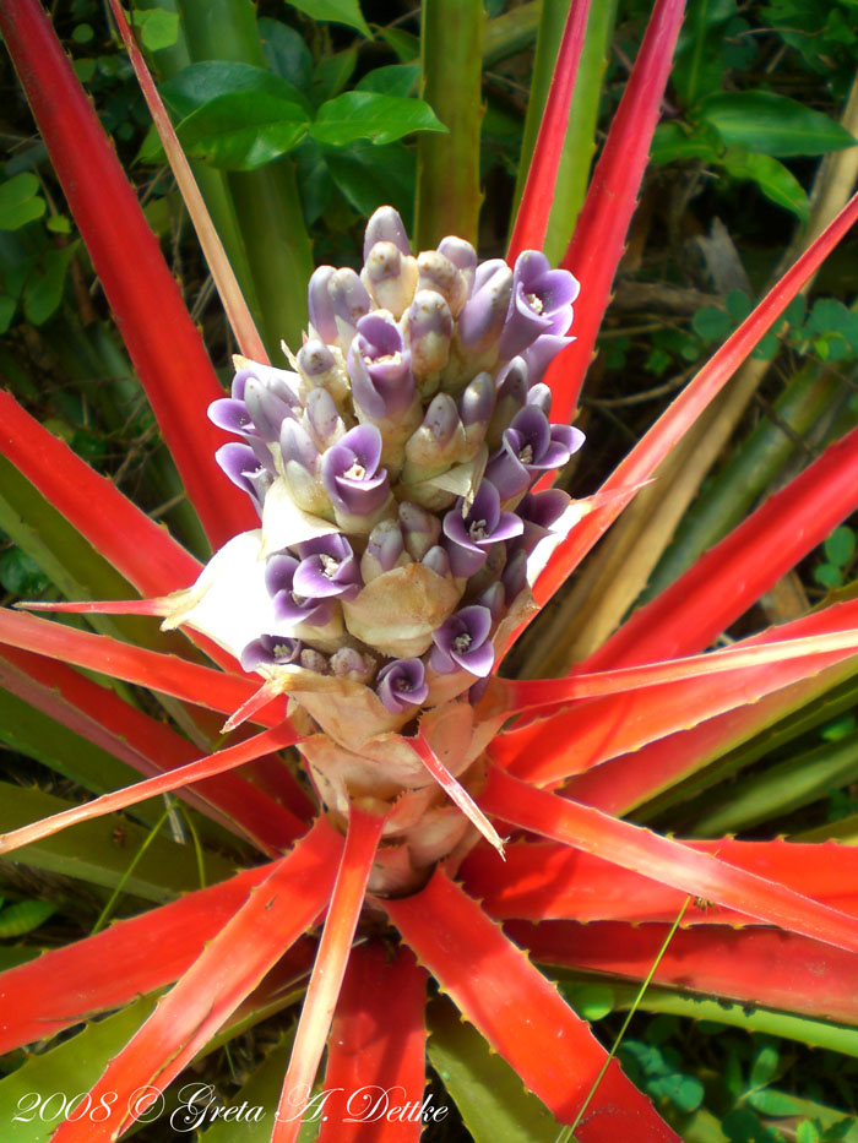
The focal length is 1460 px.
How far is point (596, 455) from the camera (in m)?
0.70
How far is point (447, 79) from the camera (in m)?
0.49
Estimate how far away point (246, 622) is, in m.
0.37
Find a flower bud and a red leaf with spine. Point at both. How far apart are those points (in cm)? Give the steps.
Flower bud: at (429, 337), depth ≈ 33.9 cm
Red leaf with spine: at (327, 969), depth ≈ 36.0 cm
Gap across the image ≈ 15.5 cm
Depth gap = 36.0 - 33.9 = 2.1 cm
Straight-line distance = √(gap across the image² + depth gap²) = √(15.5² + 2.1²) = 15.6 cm
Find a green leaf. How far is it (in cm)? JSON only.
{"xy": [226, 83], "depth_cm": 50.8}
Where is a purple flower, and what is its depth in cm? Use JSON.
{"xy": [537, 303], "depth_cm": 36.3}
